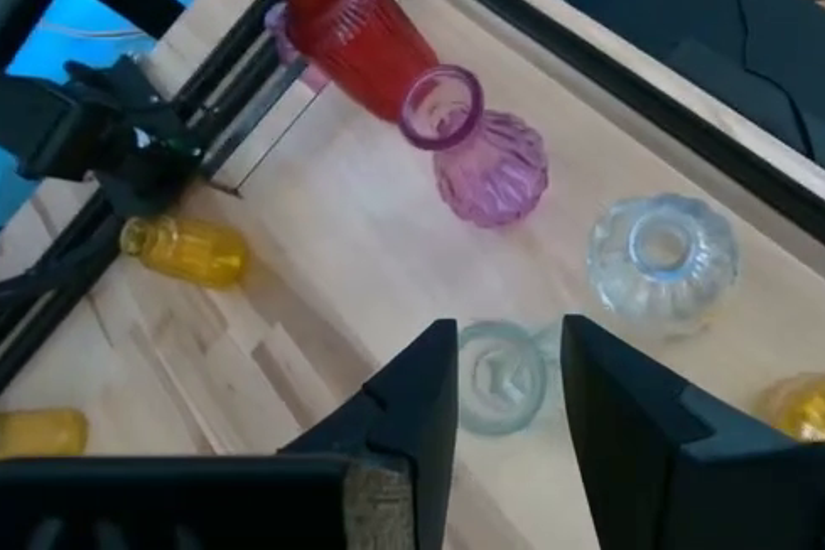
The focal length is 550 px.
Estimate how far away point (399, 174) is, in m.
0.354
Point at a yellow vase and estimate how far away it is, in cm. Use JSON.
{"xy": [189, 248], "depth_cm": 50.3}
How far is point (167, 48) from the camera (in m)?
0.674
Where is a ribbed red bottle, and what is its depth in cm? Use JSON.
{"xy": [351, 29], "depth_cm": 27.8}
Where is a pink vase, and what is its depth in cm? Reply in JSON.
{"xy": [490, 161], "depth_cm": 26.1}
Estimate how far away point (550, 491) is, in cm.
28.1
